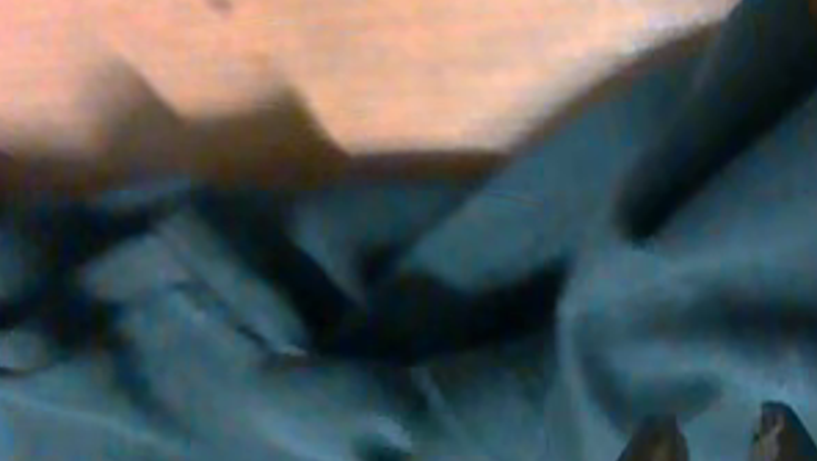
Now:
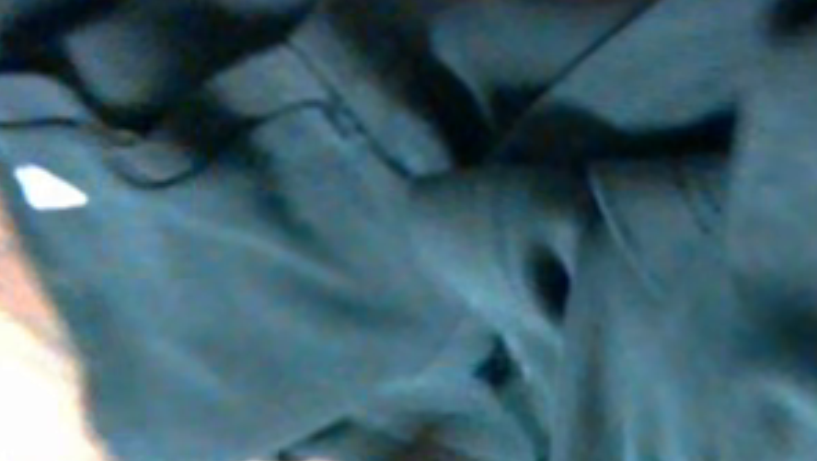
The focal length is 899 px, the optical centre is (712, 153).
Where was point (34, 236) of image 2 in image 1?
out of view
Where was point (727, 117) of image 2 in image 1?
[555, 274]
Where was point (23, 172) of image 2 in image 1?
out of view
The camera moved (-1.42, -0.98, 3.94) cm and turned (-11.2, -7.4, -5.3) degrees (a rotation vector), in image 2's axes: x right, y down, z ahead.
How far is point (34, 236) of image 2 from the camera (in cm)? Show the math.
Same point in image 1: out of view, so can't triangulate
Depth ~ 23.8 cm
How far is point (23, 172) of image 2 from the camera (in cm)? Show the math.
Same point in image 1: out of view, so can't triangulate
Depth ~ 22.5 cm
